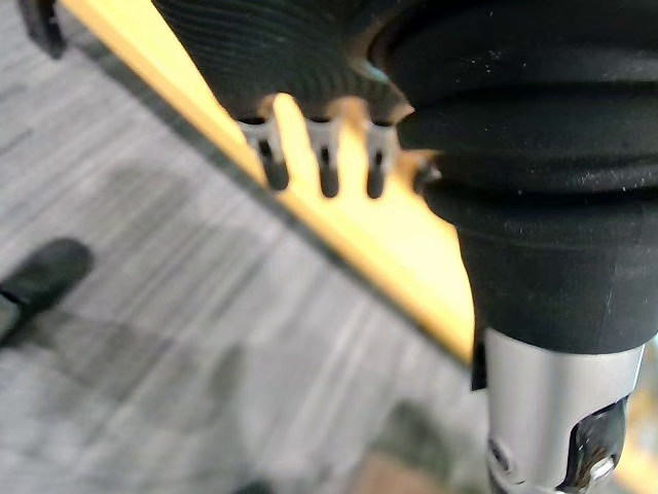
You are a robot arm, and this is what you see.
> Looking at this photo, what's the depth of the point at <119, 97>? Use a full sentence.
From where the picture was taken, the point at <119, 97> is about 505 millimetres away.
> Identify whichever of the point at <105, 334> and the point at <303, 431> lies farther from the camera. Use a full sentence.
Between the point at <303, 431> and the point at <105, 334>, the one that lies farther from the camera is the point at <303, 431>.
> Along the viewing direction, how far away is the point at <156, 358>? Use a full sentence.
From the lens, the point at <156, 358> is about 469 millimetres away.
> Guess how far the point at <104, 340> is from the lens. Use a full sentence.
Looking through the camera, the point at <104, 340> is about 442 millimetres away.
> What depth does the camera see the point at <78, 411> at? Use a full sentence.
In this image, the depth of the point at <78, 411> is roughly 412 millimetres.
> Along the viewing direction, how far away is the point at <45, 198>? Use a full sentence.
The distance between the camera and the point at <45, 198> comes out to 438 millimetres.
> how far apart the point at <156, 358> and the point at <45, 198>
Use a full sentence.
distance from the point at <156, 358> to the point at <45, 198> is roughly 278 millimetres
